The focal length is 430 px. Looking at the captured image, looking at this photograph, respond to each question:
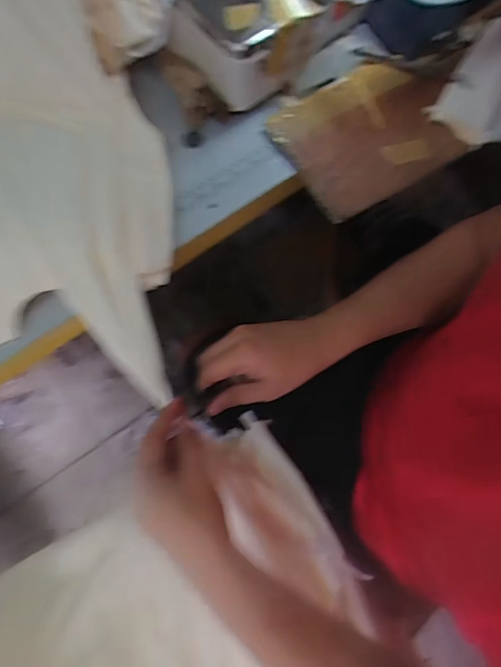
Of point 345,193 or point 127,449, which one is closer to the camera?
point 345,193

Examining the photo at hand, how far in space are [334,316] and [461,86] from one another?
32.5 centimetres

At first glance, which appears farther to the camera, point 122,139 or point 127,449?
point 127,449

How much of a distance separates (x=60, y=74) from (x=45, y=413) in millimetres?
887

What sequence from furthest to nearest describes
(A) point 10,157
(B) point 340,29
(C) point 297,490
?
(B) point 340,29, (C) point 297,490, (A) point 10,157

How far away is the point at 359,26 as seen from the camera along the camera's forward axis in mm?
540

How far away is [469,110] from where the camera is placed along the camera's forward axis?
50.4 centimetres

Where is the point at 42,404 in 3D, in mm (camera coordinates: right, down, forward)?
(-528, 182, 1097)

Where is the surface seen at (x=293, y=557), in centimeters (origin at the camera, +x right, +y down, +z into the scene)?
(4.4, 23.3, 44.7)

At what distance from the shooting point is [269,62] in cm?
44.6

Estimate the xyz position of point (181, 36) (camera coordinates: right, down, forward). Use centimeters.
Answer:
(-7.2, -31.0, 44.9)

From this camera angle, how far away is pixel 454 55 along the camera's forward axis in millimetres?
524

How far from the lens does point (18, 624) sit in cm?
45.9

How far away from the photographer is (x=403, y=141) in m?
0.490

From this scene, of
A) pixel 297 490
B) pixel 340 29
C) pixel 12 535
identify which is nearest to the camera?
pixel 297 490

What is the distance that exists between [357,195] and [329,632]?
0.407m

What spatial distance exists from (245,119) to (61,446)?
93.2 cm

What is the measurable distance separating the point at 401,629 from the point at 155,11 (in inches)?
30.50

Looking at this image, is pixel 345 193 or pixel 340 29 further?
pixel 340 29

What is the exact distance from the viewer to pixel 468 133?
494mm

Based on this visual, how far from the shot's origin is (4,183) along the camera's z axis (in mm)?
441

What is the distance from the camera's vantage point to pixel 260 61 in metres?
0.436

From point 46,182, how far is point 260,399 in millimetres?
314
